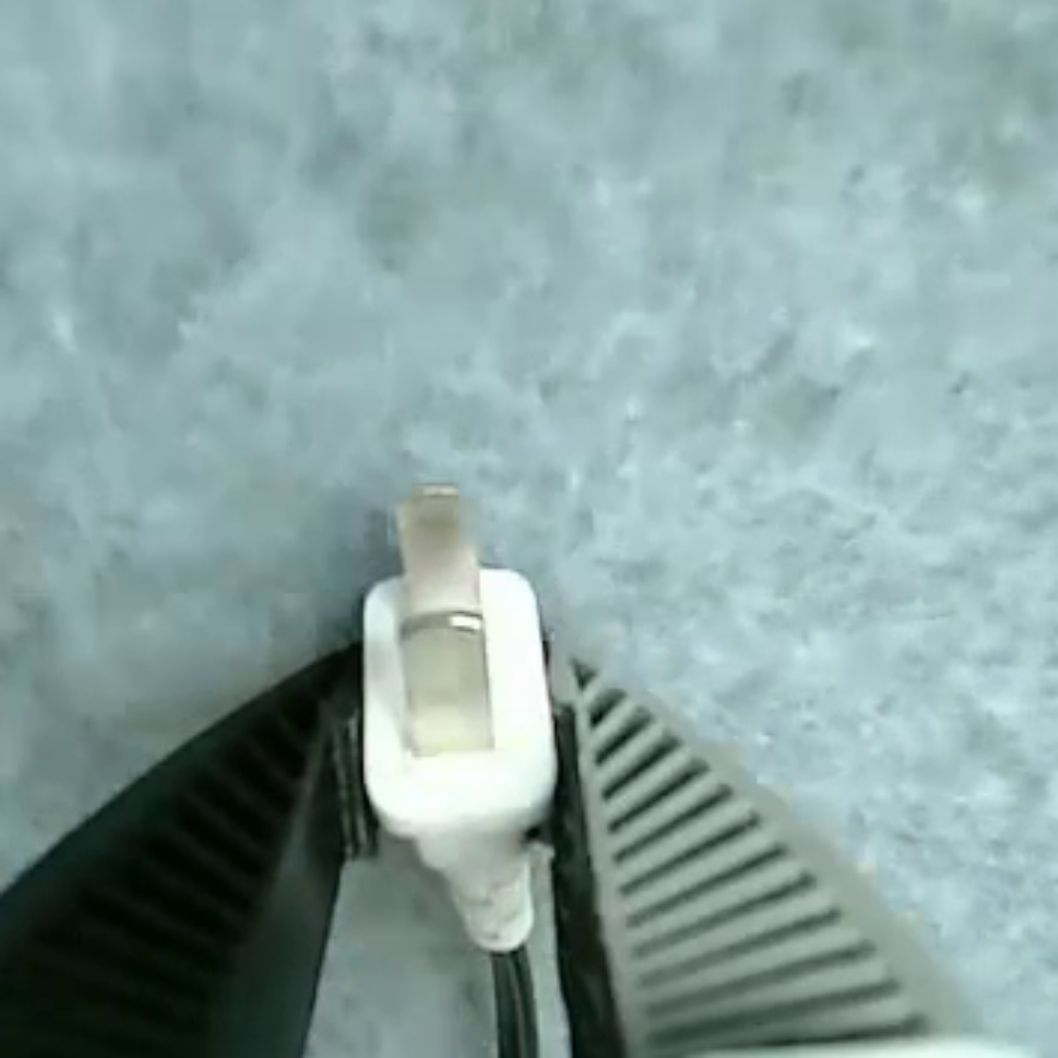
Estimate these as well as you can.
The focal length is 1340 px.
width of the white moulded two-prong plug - 1.5 centimeters
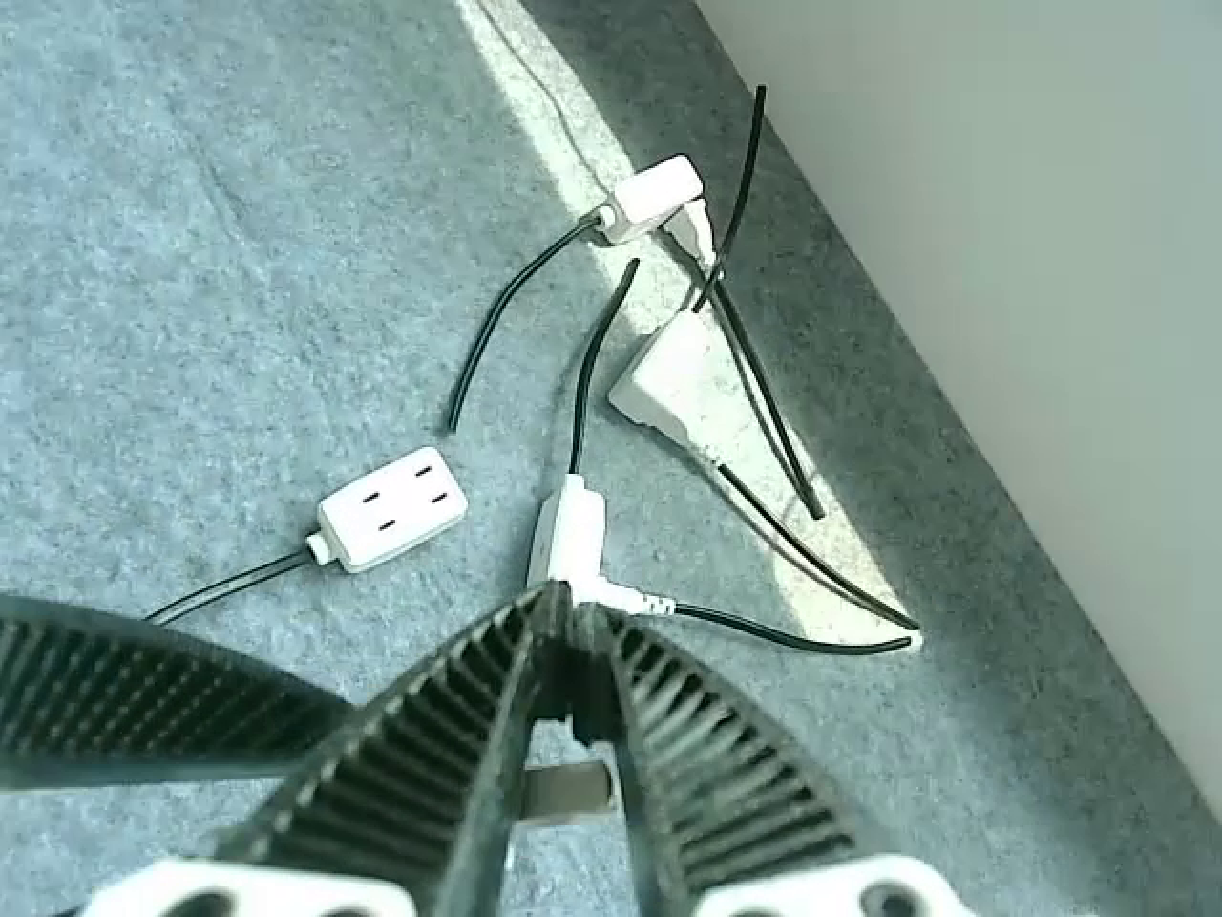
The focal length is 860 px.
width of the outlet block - 2.9 centimeters
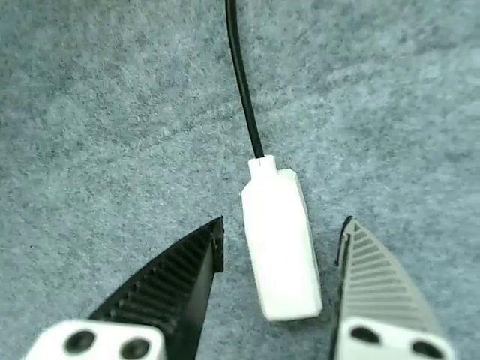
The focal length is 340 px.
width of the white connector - 2.3 centimeters
